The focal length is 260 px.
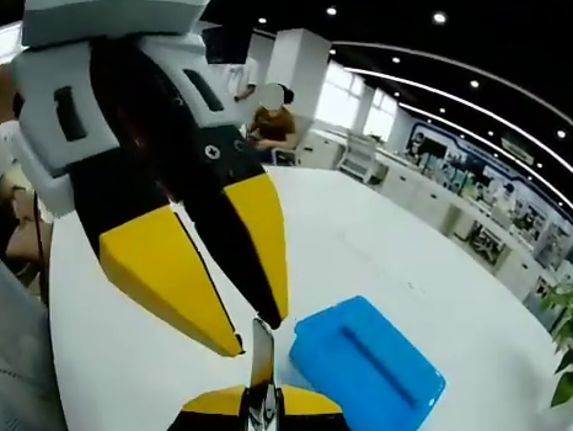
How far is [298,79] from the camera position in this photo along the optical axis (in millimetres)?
3749

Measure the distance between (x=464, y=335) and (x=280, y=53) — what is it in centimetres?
441.3

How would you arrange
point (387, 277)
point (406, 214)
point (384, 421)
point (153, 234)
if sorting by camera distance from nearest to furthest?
point (153, 234), point (384, 421), point (387, 277), point (406, 214)

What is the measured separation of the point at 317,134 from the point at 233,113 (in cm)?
327.7

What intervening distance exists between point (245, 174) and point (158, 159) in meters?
0.03

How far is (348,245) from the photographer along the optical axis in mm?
562

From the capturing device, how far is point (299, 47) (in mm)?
3460

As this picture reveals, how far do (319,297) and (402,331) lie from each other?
15.1cm

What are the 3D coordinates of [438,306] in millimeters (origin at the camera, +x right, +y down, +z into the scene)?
(320, 171, 448)

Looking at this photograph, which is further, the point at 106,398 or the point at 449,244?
the point at 449,244

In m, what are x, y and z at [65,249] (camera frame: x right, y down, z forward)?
(-0.350, 0.038, 0.302)

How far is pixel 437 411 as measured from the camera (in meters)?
0.23

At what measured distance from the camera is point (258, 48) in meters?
3.93

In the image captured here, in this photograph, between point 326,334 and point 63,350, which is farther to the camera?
point 326,334

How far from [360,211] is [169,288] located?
78.3 centimetres

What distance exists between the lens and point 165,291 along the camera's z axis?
0.06 m

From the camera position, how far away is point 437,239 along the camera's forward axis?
81.9 cm

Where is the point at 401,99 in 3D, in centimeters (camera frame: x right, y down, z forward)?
(273.9, -283.4, 531.6)

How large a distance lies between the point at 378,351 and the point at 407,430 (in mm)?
128

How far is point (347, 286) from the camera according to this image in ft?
1.39

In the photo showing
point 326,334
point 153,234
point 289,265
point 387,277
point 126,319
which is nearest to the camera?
point 153,234

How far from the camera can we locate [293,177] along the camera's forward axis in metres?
0.91

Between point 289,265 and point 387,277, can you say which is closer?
point 289,265
